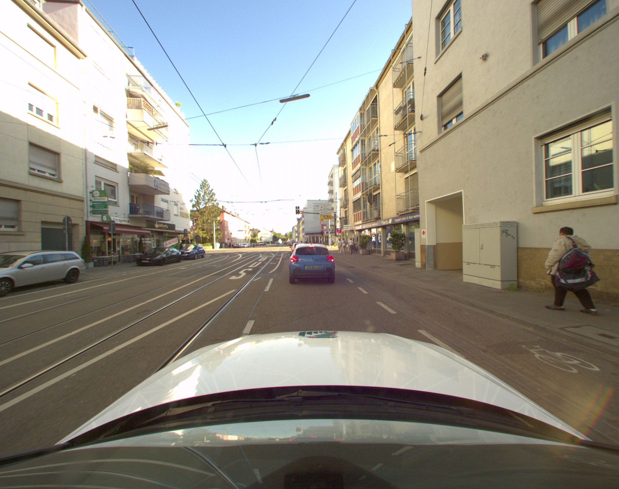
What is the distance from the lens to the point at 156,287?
8894mm

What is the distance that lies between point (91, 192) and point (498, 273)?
2356 centimetres

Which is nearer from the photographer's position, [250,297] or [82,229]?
[250,297]

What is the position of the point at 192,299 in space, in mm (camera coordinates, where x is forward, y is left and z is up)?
(6768, 3276, -1513)

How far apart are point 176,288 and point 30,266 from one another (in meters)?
6.13

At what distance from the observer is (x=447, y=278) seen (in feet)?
27.3

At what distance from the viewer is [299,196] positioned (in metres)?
45.0

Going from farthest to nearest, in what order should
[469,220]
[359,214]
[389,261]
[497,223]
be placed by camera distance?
[359,214] → [389,261] → [469,220] → [497,223]

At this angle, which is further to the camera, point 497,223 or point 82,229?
point 82,229

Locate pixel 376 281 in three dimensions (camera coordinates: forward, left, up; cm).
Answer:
(907, -259, -138)

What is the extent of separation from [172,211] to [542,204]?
1276 inches

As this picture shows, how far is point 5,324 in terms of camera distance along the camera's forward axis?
5079 mm

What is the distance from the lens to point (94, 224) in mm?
17414

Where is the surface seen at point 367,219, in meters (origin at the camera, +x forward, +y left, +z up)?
(21.54, -5.30, 2.22)

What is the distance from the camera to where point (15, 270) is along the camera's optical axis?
356 inches

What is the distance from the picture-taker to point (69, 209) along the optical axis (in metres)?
15.5

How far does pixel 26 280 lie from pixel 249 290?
896 centimetres

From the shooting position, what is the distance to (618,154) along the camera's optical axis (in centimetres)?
428

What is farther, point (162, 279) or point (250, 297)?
point (162, 279)

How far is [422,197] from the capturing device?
10800 mm

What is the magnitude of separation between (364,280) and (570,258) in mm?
6045

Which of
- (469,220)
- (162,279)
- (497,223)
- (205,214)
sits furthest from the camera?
(205,214)

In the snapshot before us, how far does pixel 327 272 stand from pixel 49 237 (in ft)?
56.8
